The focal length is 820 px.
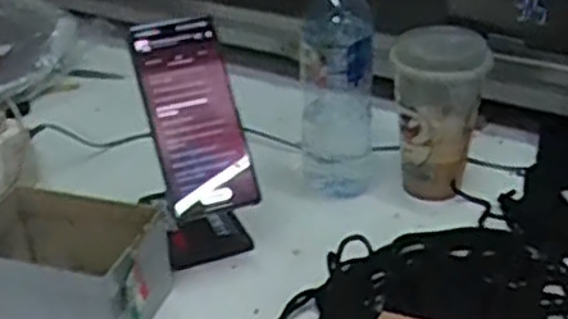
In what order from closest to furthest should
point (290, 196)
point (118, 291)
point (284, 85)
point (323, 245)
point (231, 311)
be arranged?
point (118, 291) → point (231, 311) → point (323, 245) → point (290, 196) → point (284, 85)

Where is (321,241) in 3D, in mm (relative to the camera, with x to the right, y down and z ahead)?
(33, 74, 738)

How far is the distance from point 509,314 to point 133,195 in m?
0.421

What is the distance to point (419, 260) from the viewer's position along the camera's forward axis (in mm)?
684

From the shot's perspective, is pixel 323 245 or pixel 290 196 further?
pixel 290 196

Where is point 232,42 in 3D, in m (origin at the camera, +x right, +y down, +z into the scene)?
(-0.065, -0.149, 1.045)

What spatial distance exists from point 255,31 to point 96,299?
0.496 metres

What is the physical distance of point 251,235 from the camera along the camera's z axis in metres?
0.748

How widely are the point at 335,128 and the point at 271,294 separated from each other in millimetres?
191

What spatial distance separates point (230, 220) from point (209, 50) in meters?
0.163

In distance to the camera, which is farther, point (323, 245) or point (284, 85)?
point (284, 85)

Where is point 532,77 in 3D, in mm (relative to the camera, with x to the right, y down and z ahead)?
(259, -85, 869)

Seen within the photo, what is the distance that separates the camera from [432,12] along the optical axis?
0.959 meters

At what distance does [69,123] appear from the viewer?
105.3 centimetres

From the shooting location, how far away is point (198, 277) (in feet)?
2.300

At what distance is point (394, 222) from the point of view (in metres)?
0.765

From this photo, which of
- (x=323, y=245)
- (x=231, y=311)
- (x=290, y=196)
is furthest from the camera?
(x=290, y=196)

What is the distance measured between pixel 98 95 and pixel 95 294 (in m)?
0.489

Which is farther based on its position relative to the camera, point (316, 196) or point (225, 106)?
point (316, 196)

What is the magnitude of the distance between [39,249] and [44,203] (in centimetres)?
4.3

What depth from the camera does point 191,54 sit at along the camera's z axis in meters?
0.687

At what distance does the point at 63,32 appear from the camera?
1.054 metres

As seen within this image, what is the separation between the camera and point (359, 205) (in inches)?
30.87
